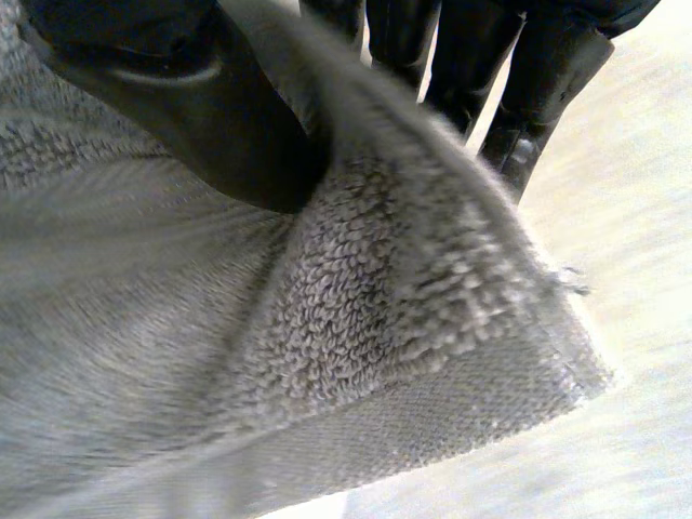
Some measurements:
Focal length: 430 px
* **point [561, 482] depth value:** 54 centimetres.
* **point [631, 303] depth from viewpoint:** 48 centimetres.
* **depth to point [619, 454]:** 51 centimetres.
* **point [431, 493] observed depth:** 59 centimetres.
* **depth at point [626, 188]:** 47 centimetres.
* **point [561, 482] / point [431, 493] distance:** 17 centimetres.
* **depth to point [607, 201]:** 47 centimetres.
